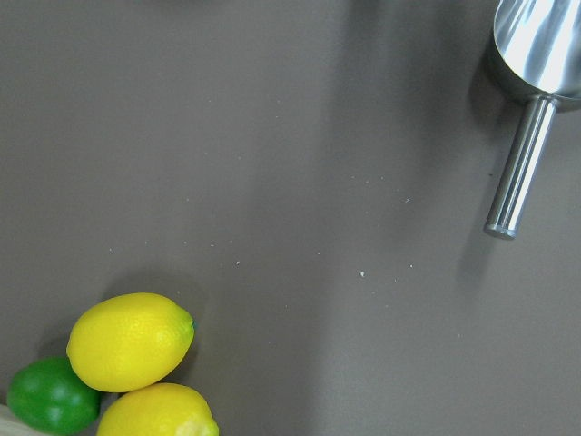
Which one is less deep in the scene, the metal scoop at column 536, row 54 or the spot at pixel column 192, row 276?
metal scoop at column 536, row 54
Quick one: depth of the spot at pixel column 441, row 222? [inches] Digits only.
13
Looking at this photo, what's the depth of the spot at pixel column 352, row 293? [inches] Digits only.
13
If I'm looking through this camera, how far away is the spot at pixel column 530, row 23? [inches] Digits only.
11
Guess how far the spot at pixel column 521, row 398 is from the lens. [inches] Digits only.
12
